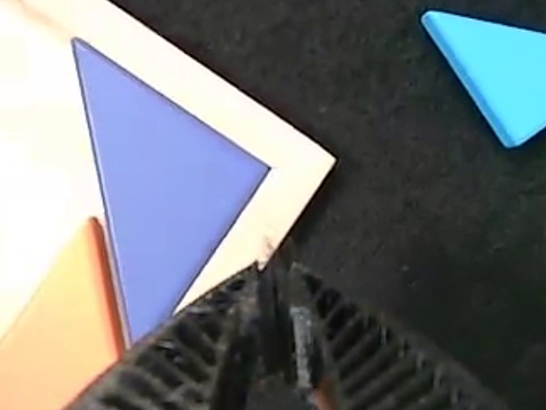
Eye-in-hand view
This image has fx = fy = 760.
Q1. Could you tell me how far apart the spot at pixel 449,156 and the spot at pixel 280,162 really are?
A1. approx 3.7 centimeters

Q2. Could you tell me how far apart the spot at pixel 128,97 and the spot at pixel 467,323 really are?
A2. approx 8.5 centimeters

Q3. Could you tell me how far apart the spot at pixel 48,184 and the spot at pixel 171,108 really are?
A3. approx 3.0 centimeters

Q4. How far does the spot at pixel 449,156 lie from the point of view of this shot?
A4. It's roughly 16.1 centimeters from the lens.

Q5. What distance is the spot at pixel 48,184 from the camera at?
A5. Roughly 16.3 centimeters from the viewpoint.

Q6. distance from camera to the spot at pixel 467,323?
A6. 16.1 centimeters.

Q7. How far into the scene is the spot at pixel 128,97, counting from the camera?
A7. It's about 15.8 centimeters away.

